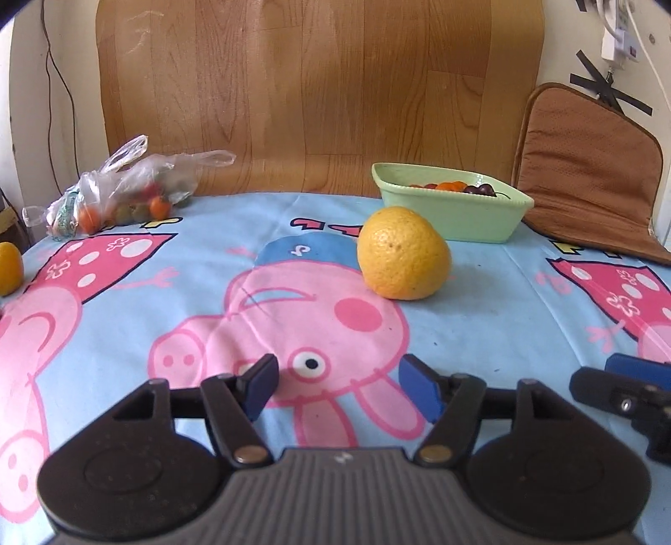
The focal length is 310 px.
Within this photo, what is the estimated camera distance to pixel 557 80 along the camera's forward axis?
32.4cm

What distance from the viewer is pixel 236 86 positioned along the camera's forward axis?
1.264 ft

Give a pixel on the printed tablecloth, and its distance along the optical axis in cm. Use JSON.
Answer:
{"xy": [482, 331], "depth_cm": 18.7}

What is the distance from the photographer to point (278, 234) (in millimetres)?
300

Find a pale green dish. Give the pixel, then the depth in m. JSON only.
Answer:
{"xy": [451, 212], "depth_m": 0.276}

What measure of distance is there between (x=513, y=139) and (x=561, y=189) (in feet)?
0.385

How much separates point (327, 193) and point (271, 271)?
0.779 ft

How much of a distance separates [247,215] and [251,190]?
11.8 centimetres

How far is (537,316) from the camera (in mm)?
198

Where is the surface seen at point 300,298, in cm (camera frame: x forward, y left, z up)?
(21.4, 2.9, -0.7)

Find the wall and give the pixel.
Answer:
(570, 45)

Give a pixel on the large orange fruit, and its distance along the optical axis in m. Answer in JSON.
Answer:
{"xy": [404, 253], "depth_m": 0.181}

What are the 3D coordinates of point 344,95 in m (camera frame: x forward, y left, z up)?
(0.386, -0.002, 0.276)

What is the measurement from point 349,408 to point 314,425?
1.9cm

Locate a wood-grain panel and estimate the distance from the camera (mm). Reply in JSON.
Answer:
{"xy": [319, 97], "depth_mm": 389}

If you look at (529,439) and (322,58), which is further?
(322,58)

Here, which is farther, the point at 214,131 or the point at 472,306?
the point at 214,131

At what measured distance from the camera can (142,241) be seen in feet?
0.961

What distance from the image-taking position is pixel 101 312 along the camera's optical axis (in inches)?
7.51

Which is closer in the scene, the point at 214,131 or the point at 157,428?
the point at 157,428

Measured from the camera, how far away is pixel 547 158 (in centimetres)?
38.8

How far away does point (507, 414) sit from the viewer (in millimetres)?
83
